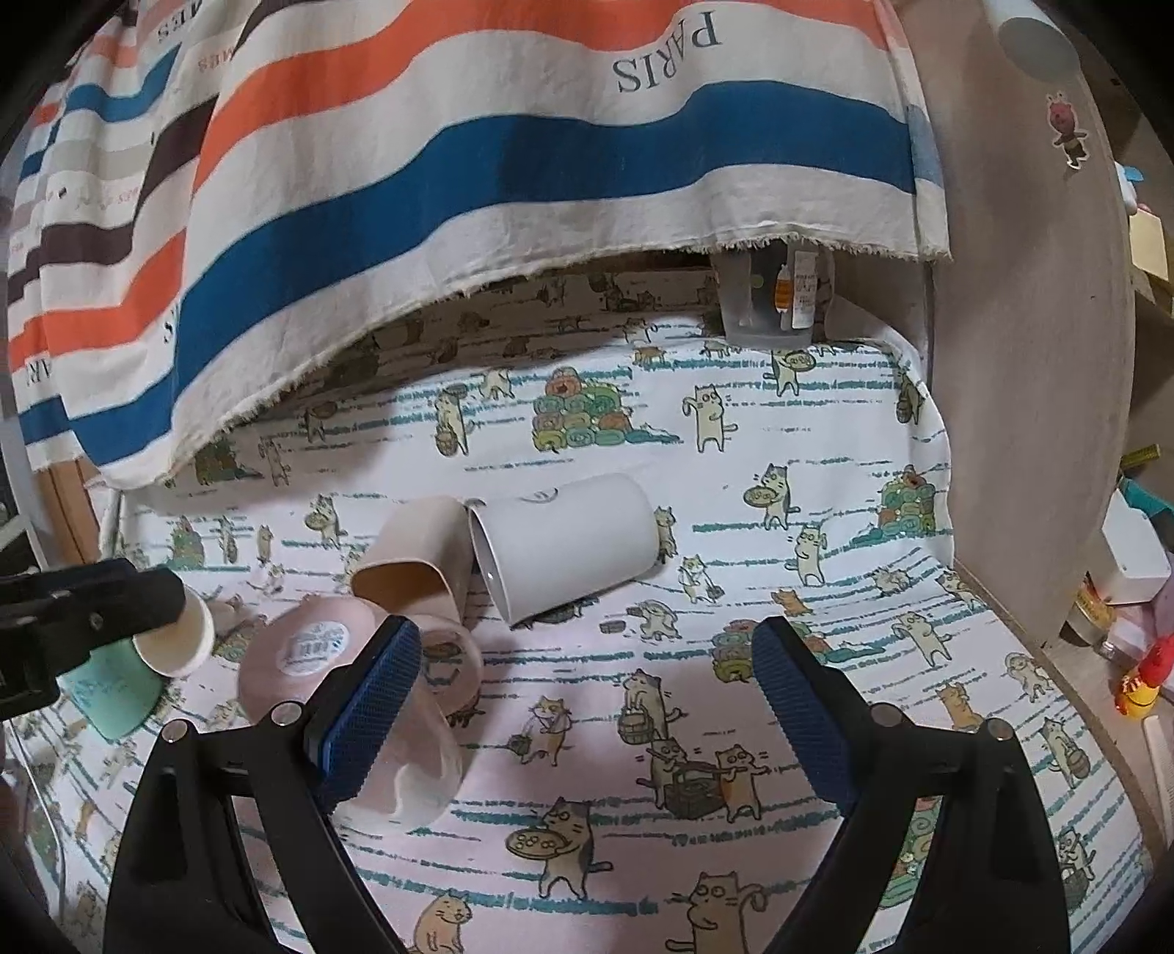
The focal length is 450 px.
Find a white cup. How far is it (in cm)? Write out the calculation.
Location: (548, 548)
Endpoints: (555, 488), (576, 598)
Size in pixels = sqrt((576 - 555)^2 + (598 - 488)^2) = 112 px
Physical size ≈ 7.2 cm
Distance from the camera = focal length * physical size / size in pixels = 450 * 7.2 / 112 = 28.9 cm
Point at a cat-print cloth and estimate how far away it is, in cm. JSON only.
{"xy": [633, 803], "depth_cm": 16.7}
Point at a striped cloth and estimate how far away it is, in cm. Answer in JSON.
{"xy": [511, 137], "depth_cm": 20.7}
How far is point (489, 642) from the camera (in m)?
0.280
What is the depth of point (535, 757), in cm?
19.6
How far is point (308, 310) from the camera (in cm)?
24.0
